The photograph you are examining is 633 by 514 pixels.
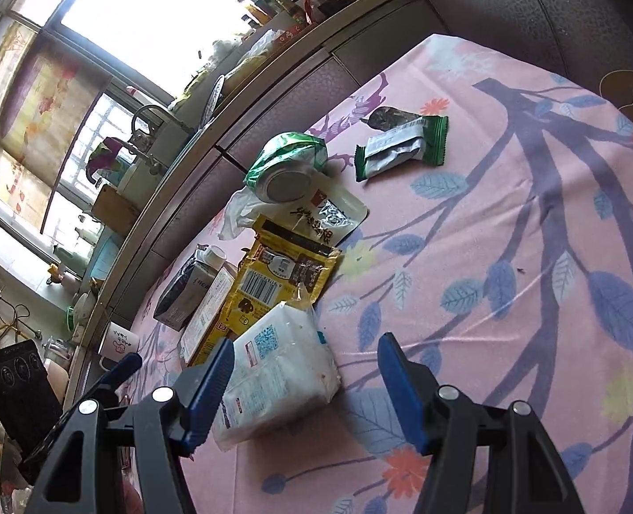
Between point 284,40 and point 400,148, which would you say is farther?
point 284,40

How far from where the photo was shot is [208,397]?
0.081 meters

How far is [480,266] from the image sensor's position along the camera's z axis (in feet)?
0.412

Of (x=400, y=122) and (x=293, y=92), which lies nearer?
(x=400, y=122)

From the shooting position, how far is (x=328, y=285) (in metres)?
0.199

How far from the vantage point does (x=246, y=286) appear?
224 mm

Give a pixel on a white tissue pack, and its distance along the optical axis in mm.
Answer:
(276, 378), 139 mm

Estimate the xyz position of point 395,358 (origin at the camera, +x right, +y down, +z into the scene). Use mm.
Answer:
(30, 38, 95)

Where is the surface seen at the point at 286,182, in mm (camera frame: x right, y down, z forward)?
(-29, -73, 257)

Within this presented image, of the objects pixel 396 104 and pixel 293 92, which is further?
pixel 293 92

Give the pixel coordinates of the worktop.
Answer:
(546, 245)

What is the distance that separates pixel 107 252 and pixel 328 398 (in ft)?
4.646

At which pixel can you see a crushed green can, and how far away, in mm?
[289,166], 247 mm

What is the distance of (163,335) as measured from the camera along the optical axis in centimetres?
40.9

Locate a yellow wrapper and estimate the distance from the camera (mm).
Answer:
(271, 281), 221 mm

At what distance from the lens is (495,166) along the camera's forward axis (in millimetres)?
144

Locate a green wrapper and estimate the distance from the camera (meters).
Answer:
[404,148], 0.198 meters

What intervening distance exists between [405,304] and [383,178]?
0.382 ft

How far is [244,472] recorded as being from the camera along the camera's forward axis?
0.155 meters

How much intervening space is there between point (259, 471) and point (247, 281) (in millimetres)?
155

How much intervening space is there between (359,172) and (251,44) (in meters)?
1.080

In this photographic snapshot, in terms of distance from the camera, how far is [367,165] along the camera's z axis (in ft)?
0.741
